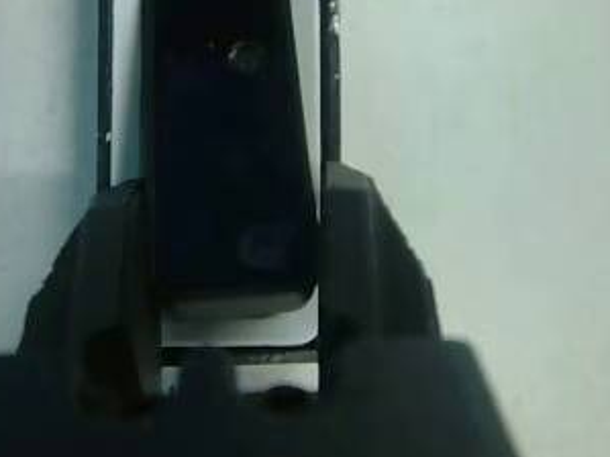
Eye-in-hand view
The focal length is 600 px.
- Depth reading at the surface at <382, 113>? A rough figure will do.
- approx. 15 cm
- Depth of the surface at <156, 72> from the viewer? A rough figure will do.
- approx. 11 cm
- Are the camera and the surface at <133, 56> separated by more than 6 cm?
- yes
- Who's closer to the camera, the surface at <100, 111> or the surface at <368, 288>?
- the surface at <368, 288>
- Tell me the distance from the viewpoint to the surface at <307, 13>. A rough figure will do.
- approx. 12 cm
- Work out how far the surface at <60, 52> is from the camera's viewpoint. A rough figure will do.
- approx. 13 cm
